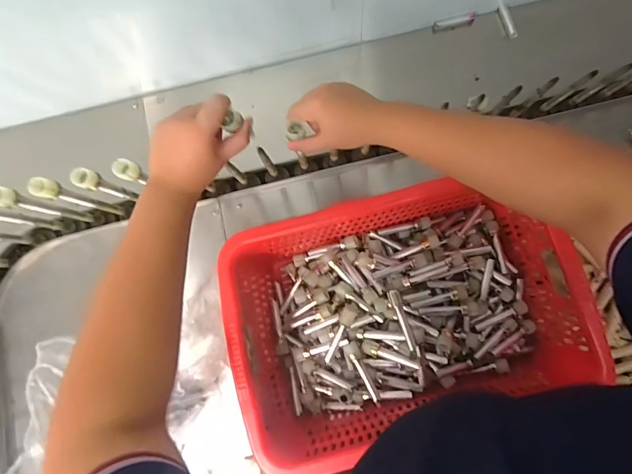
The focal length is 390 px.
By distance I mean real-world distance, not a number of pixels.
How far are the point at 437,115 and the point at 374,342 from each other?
41.1 centimetres

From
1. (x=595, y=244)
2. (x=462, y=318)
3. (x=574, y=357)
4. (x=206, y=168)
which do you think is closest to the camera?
(x=595, y=244)

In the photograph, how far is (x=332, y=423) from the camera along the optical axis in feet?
2.230

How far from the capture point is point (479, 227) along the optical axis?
718mm

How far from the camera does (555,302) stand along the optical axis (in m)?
0.613

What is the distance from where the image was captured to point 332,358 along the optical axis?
26.97 inches

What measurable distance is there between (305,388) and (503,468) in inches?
19.24

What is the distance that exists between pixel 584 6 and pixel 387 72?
1.384 feet

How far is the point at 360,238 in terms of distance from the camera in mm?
726

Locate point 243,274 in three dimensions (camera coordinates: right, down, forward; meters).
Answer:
(-0.123, 0.061, 0.687)

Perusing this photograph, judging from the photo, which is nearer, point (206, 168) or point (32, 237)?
point (206, 168)

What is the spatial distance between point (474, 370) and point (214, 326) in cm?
43.3

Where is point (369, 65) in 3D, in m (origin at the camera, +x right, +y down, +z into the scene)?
(0.101, -0.322, 0.707)

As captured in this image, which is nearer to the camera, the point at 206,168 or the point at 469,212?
the point at 206,168

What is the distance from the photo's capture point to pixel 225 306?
61.6 centimetres

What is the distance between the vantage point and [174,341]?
40.0 cm

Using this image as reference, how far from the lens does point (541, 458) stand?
233mm

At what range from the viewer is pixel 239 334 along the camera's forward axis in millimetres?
610

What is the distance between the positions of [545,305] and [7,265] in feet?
2.858

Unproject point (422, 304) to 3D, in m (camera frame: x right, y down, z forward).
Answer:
(0.177, 0.109, 0.661)

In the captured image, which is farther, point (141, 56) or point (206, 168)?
point (141, 56)

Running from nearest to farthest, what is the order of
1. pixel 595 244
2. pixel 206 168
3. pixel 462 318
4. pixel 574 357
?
pixel 595 244, pixel 206 168, pixel 574 357, pixel 462 318

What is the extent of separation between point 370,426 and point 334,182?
39.8 cm
